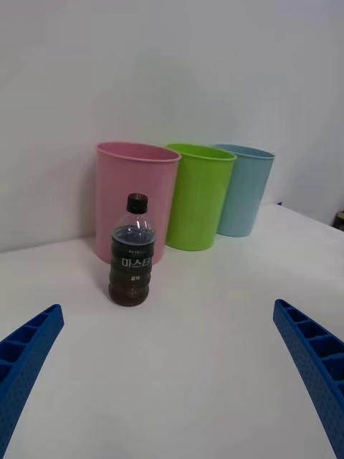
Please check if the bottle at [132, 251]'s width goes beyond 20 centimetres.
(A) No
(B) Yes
(A)
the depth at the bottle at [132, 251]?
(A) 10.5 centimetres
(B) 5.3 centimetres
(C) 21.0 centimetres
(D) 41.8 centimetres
(D)
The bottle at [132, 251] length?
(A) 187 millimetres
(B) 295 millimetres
(A)
